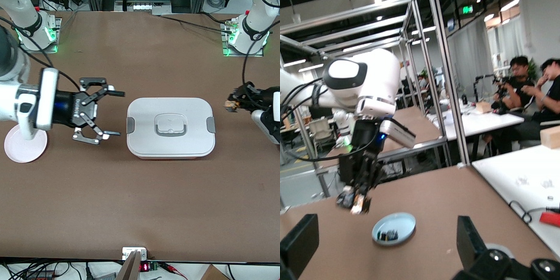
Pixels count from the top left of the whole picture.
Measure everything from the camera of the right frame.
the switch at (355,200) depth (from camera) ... 51 cm.
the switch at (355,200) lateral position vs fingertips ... Left: 9 cm.
